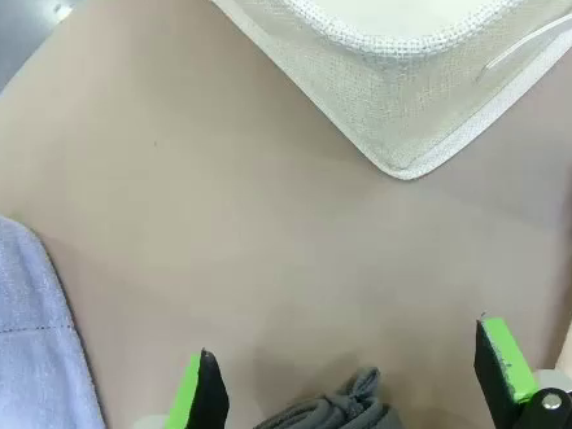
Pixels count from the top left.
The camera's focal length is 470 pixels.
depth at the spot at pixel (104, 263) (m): 0.284
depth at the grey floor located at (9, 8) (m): 1.520
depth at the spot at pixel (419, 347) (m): 0.233
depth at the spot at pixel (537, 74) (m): 0.215
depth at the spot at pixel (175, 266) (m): 0.271
